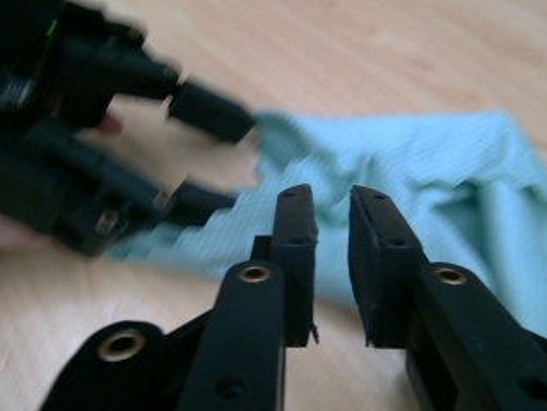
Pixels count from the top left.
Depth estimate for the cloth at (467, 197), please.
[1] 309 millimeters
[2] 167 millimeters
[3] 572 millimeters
[2]

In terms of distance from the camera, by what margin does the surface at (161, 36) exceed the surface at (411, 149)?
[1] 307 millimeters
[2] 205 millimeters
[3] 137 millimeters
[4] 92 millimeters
[4]

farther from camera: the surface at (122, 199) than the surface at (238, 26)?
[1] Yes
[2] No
[2]

